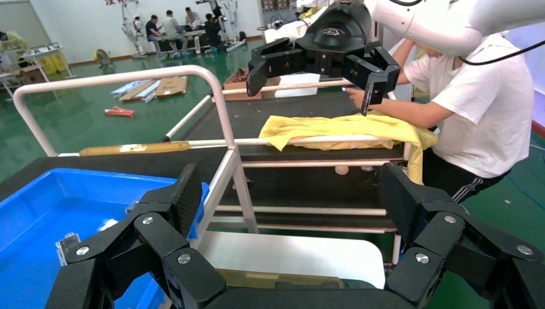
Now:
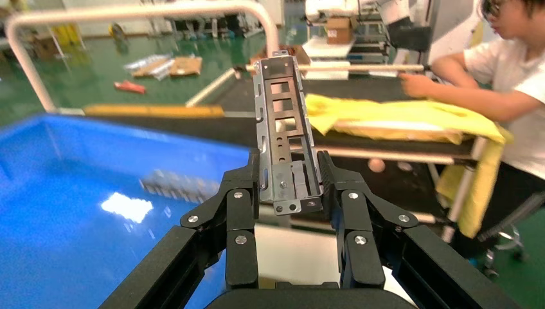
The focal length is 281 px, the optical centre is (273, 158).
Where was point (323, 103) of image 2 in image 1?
[283, 122]
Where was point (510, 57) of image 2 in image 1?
[438, 67]
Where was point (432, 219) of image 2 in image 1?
[385, 213]
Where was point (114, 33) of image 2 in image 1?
[99, 58]
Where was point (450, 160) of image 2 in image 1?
[388, 162]
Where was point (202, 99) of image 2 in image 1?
[182, 124]
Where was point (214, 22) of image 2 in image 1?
[196, 39]
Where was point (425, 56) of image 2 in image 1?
hidden
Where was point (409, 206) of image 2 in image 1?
[369, 202]
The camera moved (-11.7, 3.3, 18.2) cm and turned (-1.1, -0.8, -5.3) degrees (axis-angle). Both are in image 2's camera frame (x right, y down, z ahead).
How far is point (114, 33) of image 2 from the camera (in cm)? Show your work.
In image 1: (99, 58)
Lens distortion: small
With the camera's turn undone = (99, 58) rotated by (1.1, 0.8, 5.3) degrees = (113, 37)
Shift in y = 37 - 33 = 4 px, too small to triangulate
Estimated depth ~ 726.6 cm
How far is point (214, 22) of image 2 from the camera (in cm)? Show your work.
In image 1: (196, 39)
Lens distortion: small
With the camera's turn undone = (196, 39) rotated by (1.1, 0.8, 5.3) degrees = (211, 27)
Shift in y = 27 - 22 = 5 px, too small to triangulate
Estimated depth ~ 658.3 cm
